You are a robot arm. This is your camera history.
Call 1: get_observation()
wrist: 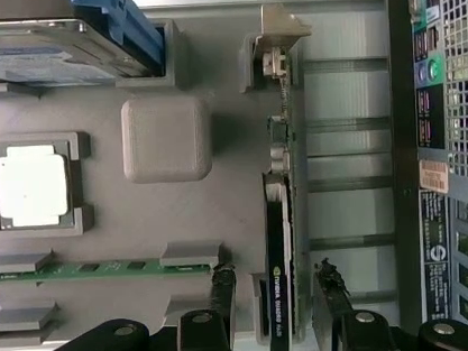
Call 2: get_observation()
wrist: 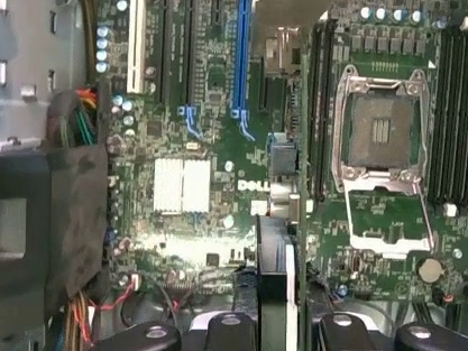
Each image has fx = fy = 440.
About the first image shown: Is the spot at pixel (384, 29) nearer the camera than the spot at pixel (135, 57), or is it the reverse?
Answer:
The spot at pixel (135, 57)
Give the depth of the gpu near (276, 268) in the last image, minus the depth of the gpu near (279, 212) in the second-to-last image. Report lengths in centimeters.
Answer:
-8.0 centimetres
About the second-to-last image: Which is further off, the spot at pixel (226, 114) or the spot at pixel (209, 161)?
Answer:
The spot at pixel (226, 114)
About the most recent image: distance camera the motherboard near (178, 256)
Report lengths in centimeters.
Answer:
37.0 centimetres
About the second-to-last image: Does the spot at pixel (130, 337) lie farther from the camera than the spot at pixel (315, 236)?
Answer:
No
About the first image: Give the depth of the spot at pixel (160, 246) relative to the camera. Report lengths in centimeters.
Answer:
29.7 centimetres
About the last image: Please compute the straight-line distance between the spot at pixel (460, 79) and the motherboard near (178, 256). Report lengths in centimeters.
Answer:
27.0 centimetres
